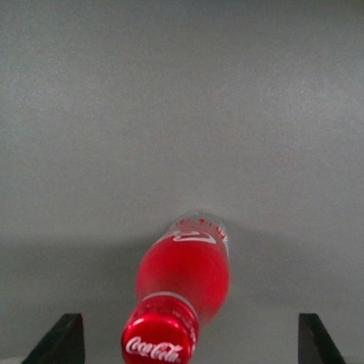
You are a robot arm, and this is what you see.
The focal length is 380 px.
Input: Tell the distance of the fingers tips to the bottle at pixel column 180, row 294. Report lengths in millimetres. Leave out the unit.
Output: 12
